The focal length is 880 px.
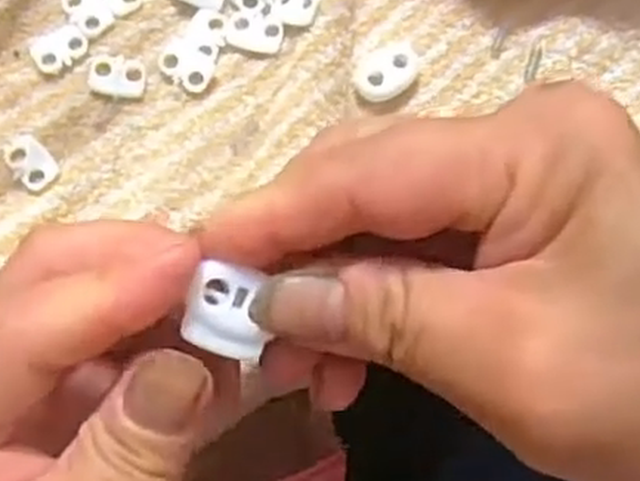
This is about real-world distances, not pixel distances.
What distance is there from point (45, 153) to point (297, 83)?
0.279ft

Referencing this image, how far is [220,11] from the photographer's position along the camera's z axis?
0.944 feet

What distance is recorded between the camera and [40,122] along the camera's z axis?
278 mm

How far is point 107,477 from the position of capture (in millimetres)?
176

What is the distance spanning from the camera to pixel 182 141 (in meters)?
0.281

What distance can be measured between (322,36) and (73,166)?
91 mm

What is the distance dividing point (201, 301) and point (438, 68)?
0.484ft

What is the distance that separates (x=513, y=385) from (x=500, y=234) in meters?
0.027

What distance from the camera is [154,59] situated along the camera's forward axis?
28.3 cm

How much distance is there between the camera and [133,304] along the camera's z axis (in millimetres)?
171

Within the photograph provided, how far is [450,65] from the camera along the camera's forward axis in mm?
295

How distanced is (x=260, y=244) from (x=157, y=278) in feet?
0.072

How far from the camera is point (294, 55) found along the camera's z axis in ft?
0.932

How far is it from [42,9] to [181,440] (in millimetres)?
170

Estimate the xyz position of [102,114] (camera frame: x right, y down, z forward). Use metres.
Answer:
(-0.072, -0.041, 0.281)

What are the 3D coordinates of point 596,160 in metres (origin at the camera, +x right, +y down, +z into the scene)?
(0.047, -0.014, 0.157)

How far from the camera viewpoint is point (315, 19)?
0.281 meters

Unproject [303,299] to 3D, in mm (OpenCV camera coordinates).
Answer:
(-4, 12, 179)
